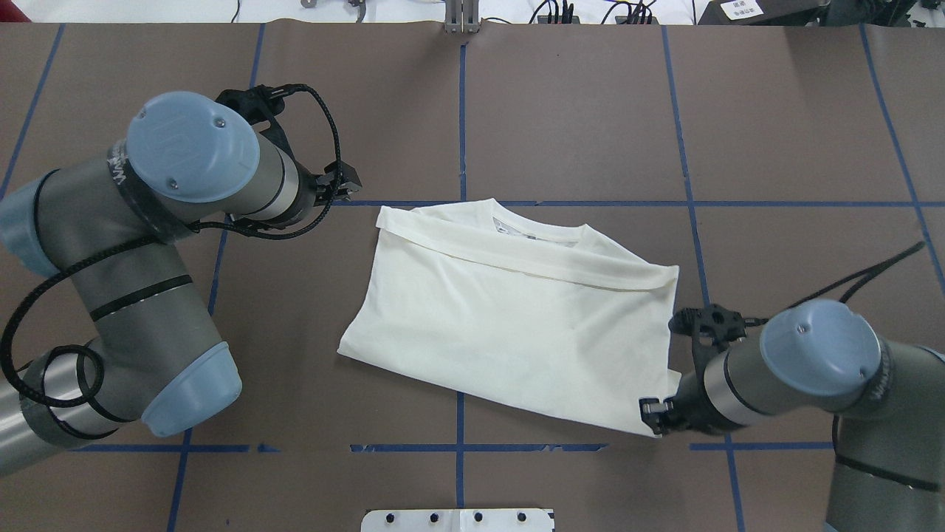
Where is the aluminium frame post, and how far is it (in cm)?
(462, 16), 99.2 cm
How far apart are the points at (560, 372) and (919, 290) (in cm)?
62.5
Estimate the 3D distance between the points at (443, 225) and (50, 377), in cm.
57.5
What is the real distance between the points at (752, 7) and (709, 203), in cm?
52.9
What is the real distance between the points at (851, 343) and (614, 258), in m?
0.443
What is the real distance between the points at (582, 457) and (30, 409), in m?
0.639
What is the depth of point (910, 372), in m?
0.435
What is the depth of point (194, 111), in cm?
35.5
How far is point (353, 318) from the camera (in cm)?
81.0
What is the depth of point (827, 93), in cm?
98.5
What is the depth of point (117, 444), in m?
0.751
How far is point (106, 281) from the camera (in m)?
0.380
